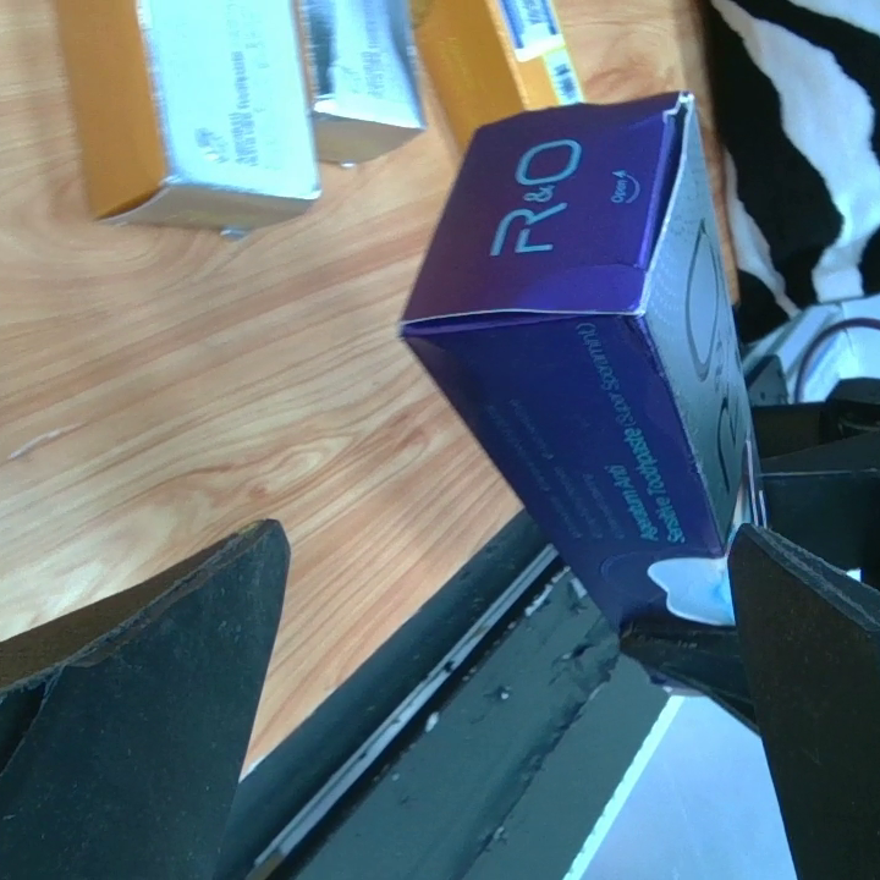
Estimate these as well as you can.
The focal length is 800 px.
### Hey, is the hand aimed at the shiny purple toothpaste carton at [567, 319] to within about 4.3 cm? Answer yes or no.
no

